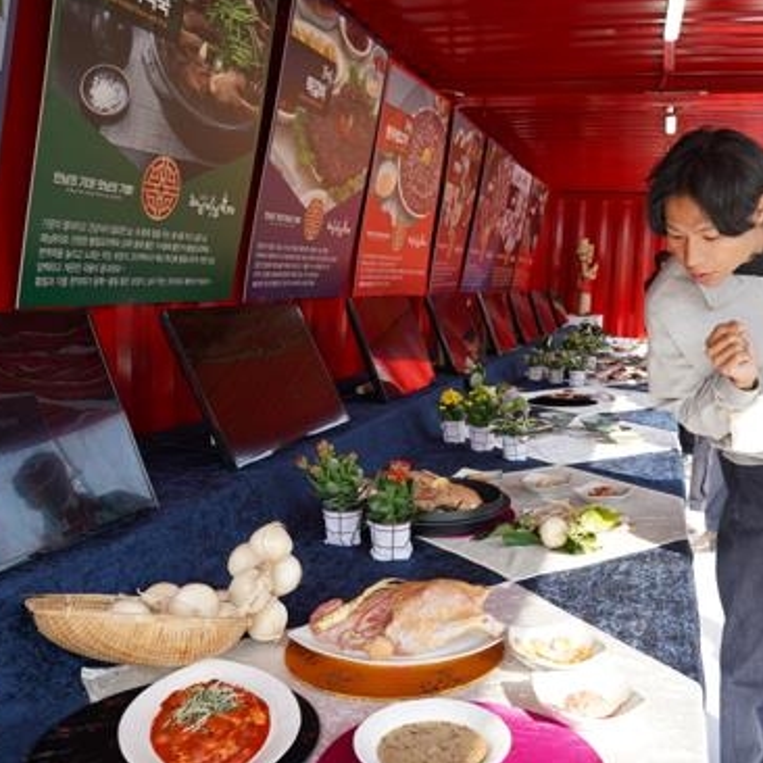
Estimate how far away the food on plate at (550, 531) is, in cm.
197.4
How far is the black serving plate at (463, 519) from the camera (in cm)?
201.8
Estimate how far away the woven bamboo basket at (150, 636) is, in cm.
123.9
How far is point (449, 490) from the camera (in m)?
2.143
